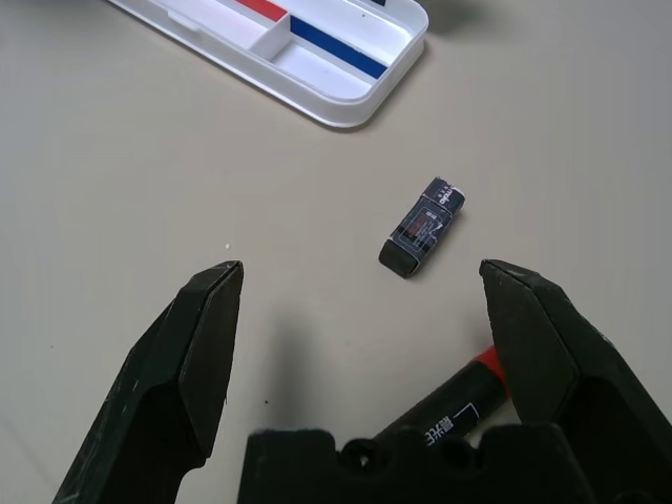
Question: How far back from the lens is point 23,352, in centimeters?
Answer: 14.7

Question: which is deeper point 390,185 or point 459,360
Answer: point 390,185

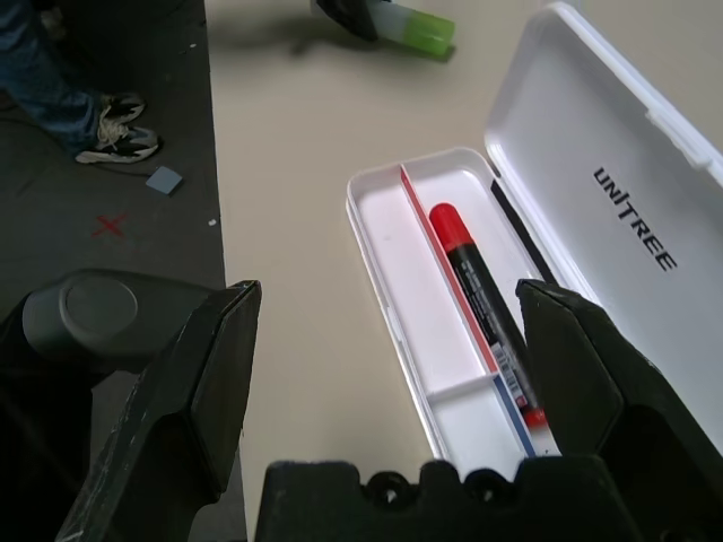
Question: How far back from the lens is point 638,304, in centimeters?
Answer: 18.7

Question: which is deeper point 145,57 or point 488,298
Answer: point 145,57

